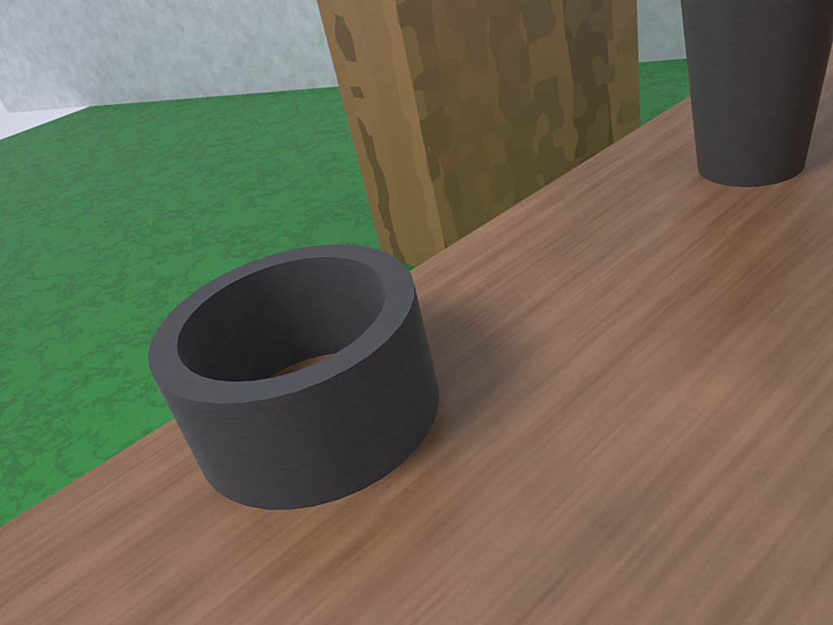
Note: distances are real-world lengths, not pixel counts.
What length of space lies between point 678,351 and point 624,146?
202mm

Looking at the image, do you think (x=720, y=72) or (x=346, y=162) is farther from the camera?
(x=346, y=162)

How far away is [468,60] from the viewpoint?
1.551 metres

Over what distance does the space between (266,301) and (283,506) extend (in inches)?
3.48

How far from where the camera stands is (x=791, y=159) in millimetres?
351

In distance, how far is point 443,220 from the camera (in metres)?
1.650

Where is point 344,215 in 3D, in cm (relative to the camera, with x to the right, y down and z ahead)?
(-22.0, -29.7, 218.7)

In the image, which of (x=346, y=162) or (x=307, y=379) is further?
(x=346, y=162)

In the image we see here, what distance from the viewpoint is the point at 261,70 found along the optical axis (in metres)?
3.551

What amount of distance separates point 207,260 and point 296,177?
563mm

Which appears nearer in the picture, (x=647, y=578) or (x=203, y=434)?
(x=647, y=578)

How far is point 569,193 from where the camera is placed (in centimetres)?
39.5

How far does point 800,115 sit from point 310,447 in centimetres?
27.7

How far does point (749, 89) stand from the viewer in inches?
12.98

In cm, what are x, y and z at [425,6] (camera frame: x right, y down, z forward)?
(1.9, -61.1, 143.5)

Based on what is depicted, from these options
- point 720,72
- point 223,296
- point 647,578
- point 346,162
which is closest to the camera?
point 647,578

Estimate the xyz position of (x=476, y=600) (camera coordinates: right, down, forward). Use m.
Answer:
(0.017, 0.080, 0.199)

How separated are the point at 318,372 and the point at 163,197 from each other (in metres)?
2.620

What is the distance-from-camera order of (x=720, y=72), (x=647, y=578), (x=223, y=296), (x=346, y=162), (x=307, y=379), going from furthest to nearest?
(x=346, y=162) → (x=720, y=72) → (x=223, y=296) → (x=307, y=379) → (x=647, y=578)

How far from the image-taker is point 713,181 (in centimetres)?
37.1

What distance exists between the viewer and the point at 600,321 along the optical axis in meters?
0.293

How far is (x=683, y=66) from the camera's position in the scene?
8.826ft

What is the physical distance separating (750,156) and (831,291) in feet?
0.322
